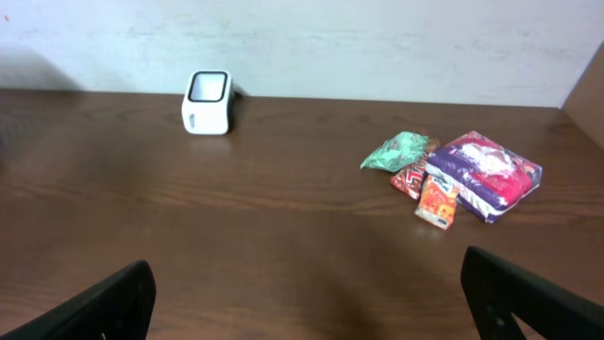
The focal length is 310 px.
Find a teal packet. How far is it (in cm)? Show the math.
Pixel: (399, 152)
Endpoints: (373, 168), (425, 136)
Span in the image = sqrt((425 - 373)^2 + (168 - 136)^2) = 61 px
Real span ≈ 10.9 cm
Distance from the camera = focal length * real span / span in the image = 310 * 10.9 / 61 = 55.4 cm
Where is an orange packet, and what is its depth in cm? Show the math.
Pixel: (435, 211)
Endpoints: (421, 197), (455, 207)
Span in the image = sqrt((455 - 421)^2 + (207 - 197)^2) = 35 px
Real span ≈ 5.0 cm
Distance from the camera = focal length * real span / span in the image = 310 * 5.0 / 35 = 44.3 cm
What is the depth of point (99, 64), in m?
0.717
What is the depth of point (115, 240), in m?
0.435
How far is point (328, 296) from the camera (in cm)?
37.5
